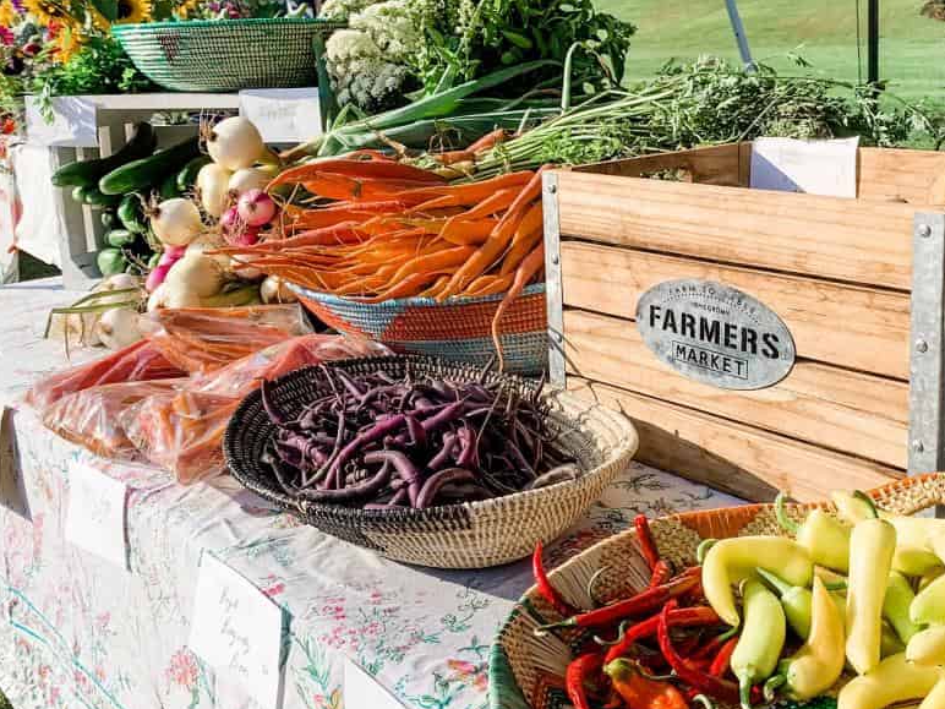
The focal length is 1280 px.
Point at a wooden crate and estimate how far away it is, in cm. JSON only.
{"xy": [848, 311], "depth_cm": 97.7}
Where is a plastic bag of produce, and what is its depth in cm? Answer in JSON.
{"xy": [218, 396], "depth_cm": 124.0}
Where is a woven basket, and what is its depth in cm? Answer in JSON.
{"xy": [442, 521], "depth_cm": 92.6}
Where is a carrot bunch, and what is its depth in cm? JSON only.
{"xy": [402, 233], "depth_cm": 133.3}
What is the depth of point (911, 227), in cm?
92.6
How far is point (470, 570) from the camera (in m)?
1.008
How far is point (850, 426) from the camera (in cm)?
100.1
